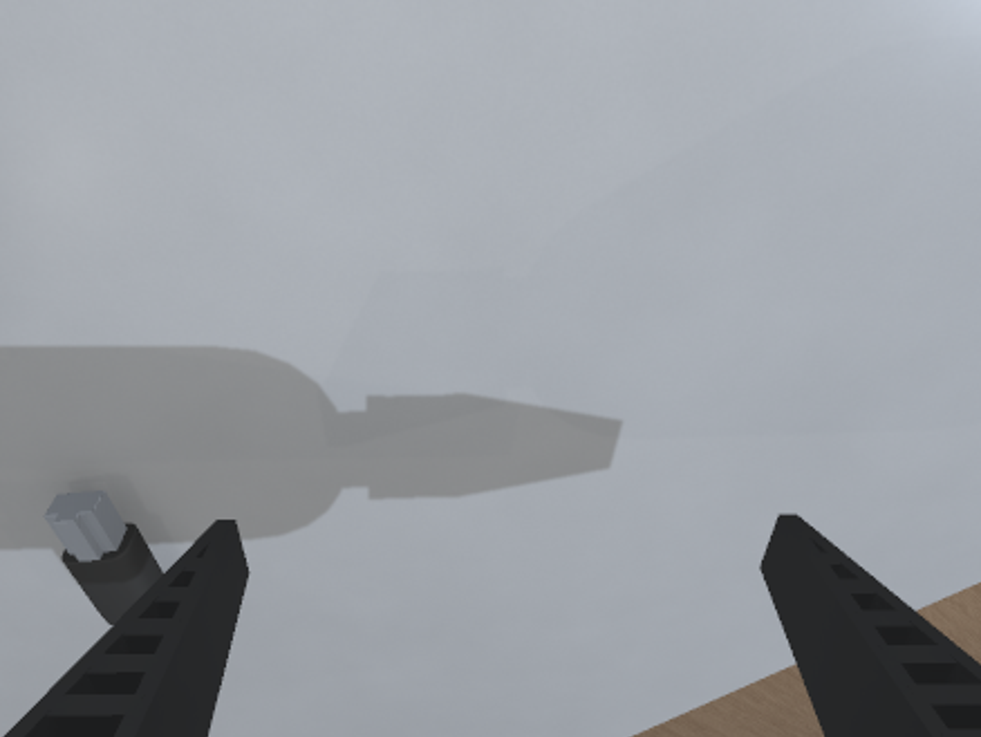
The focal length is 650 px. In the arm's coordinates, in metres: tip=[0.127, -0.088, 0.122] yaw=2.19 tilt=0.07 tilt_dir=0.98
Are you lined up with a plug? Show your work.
Plug: at (104, 552)
Where the gripper would land: (496, 443)
Gap right in the image ~ -0.096 m
Gap up in the image ~ -0.025 m
Image right, in the arm's axes = (cos(yaw), sin(yaw)) = (cos(2.19), sin(2.19)) = (-0.580, 0.814)
Image up, in the arm's axes = (-sin(yaw), cos(yaw)) = (-0.814, -0.580)
Move = gap right * image right + gap up * image up = -0.096 * (-0.580, 0.814) + (-0.025) * (-0.814, -0.580) = (0.076, -0.064) m
New position = tip + move = (0.127, -0.088) + (0.076, -0.064) = (0.203, -0.152) m
Distance to move = sqrt(0.076**2 + (-0.064)**2) = 0.099 m
Lined up (within 0.02 m)? 0.099 >= 0.02, so no
